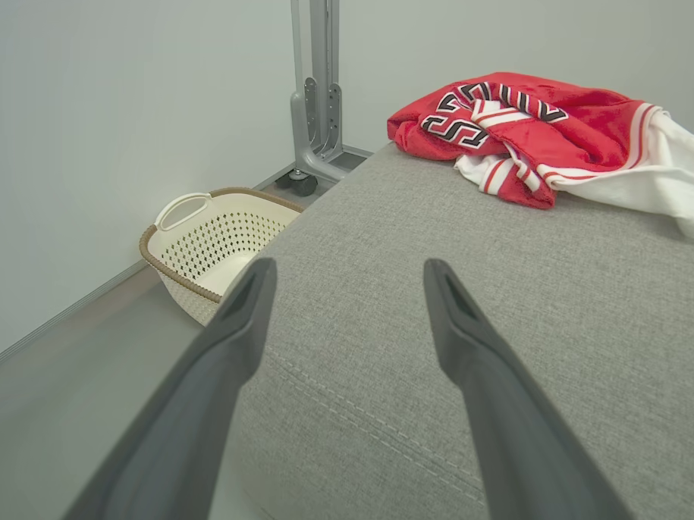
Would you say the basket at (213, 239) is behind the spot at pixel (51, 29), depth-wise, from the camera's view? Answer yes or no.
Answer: Yes
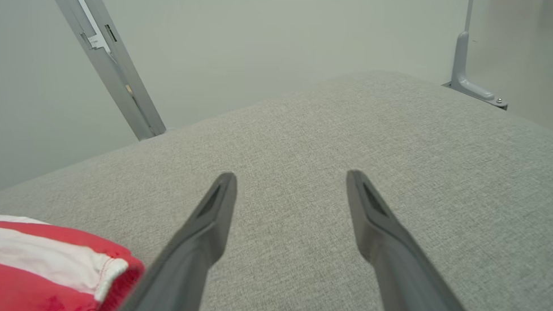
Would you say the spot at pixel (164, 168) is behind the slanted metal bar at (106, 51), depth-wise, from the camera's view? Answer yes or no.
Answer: No
